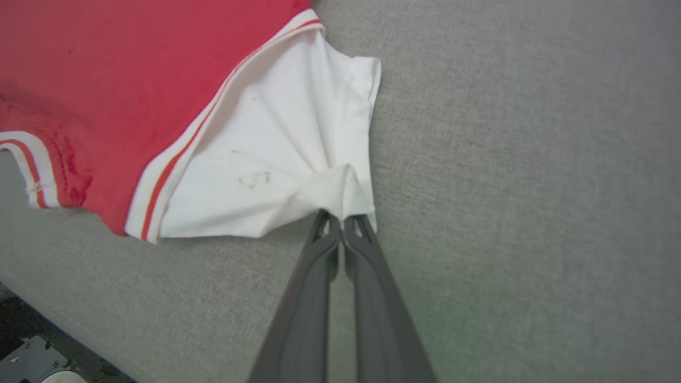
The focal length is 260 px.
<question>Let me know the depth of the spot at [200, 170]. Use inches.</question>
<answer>Around 6.3in.</answer>
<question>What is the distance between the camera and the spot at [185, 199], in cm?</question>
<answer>Maybe 15.3cm.</answer>
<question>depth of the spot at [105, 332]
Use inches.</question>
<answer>Looks like 5.4in.</answer>
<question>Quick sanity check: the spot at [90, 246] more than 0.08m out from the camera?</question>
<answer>Yes.</answer>
